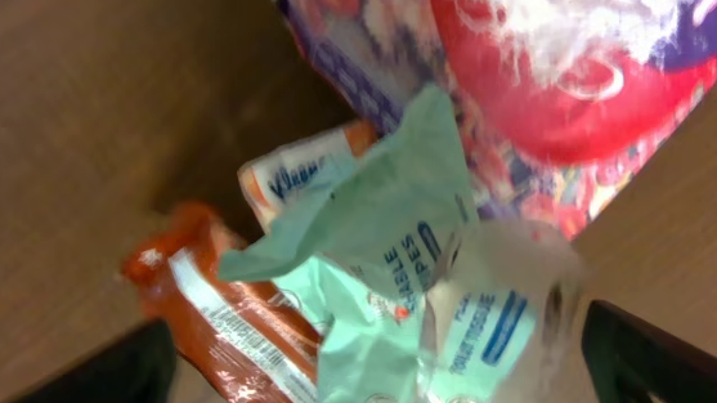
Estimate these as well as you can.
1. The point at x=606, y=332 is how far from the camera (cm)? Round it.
It's 9 centimeters away.
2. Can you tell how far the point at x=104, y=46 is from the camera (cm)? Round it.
Somewhere near 17 centimeters.
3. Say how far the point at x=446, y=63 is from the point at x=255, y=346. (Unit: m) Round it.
The distance is about 0.12 meters.
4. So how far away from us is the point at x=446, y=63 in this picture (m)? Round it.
Maybe 0.13 meters.
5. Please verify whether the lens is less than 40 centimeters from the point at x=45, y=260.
Yes.
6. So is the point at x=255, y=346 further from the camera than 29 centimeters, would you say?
No.
